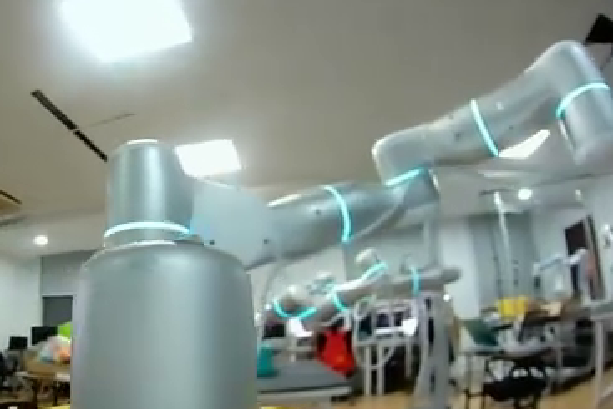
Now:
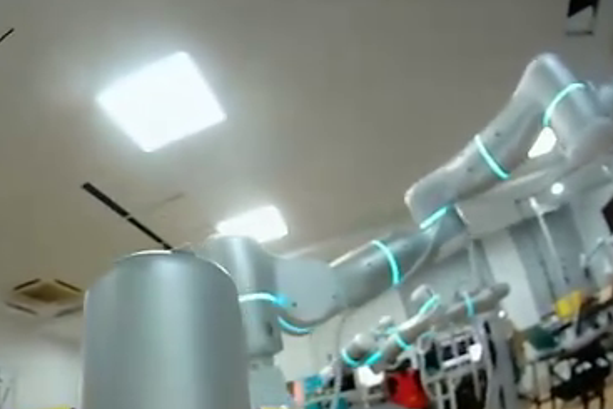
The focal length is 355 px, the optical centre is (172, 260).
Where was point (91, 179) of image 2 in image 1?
[40, 87]
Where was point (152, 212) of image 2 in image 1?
[99, 127]
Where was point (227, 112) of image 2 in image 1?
[196, 37]
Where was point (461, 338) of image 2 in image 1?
[399, 309]
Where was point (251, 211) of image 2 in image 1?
[203, 141]
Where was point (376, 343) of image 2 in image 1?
[311, 298]
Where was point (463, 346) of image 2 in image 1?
[399, 317]
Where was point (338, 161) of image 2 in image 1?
[303, 108]
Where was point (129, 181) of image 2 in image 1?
[80, 94]
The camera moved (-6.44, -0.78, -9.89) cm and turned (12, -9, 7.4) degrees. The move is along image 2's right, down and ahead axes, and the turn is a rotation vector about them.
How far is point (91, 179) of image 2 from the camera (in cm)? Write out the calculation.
Match in image 1: (40, 87)
Lens distortion: too large to triangulate
Depth ≈ 258.2 cm
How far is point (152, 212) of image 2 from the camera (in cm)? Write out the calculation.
Match in image 1: (99, 127)
Lens distortion: too large to triangulate
Depth ≈ 307.1 cm
